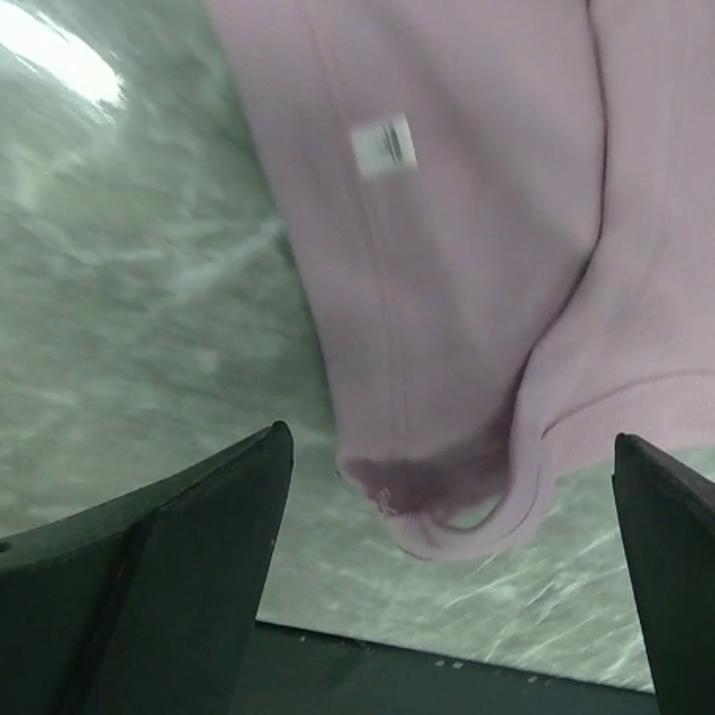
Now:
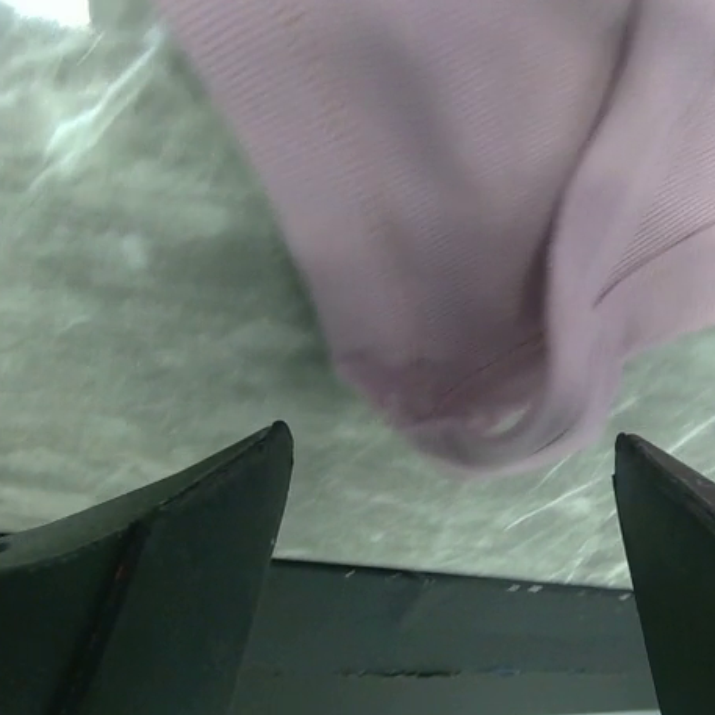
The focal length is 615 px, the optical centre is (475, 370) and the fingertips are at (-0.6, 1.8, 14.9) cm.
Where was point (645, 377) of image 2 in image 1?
[571, 492]
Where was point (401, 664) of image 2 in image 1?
out of view
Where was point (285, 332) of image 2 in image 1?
[304, 431]
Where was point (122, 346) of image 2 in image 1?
[173, 429]
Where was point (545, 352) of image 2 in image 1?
[508, 463]
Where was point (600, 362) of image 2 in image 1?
[543, 475]
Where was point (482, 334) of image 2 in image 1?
[456, 447]
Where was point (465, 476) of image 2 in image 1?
[418, 559]
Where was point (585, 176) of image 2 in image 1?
[549, 343]
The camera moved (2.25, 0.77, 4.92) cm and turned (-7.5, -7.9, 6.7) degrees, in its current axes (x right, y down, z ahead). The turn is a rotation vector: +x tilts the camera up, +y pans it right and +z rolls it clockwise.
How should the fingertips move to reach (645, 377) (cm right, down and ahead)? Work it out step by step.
In image 1: (571, 492)
Lens distortion: small
With the camera's turn undone = (571, 492) rotated by (7.5, 7.9, -6.7) degrees = (667, 396)
Disparity in x = 667 - 645 = 22 px
Pixels from centre = 667 - 475 = 192 px
Depth = (focal length · move right - pixels from centre · move ahead) / disparity = (615 · 2.25 - 192 · 4.92) / 22 = (1383.75 - 944.64) / 22 = 439.11 / 22 = 20.0 cm
Right of the camera = (x - centre x) · depth / focal length = (645 - 475) · 20.0 / 615 = 5.5 cm
Down from the camera = (y - centre y) · depth / focal length = (377 - 370) · 20.0 / 615 = 0.2 cm
From the fingertips = (right, down, depth) - fingertips = (5.5, 0.2, 20.0) - (-0.6, 1.8, 14.9) = (6.1, -1.6, 5.1) cm
Between the fingers? no
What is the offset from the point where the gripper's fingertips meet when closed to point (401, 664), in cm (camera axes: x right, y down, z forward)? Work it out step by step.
In image 1: out of view, so can't triangulate
Depth ≈ 27.5 cm
Right of the camera ≈ -3.3 cm
Down from the camera ≈ 13.3 cm
From the fingertips = (right, down, depth) - fingertips = (-3.3, 13.3, 27.5) - (-0.6, 1.8, 14.9) = (-2.7, 11.5, 12.6) cm
Between the fingers? no
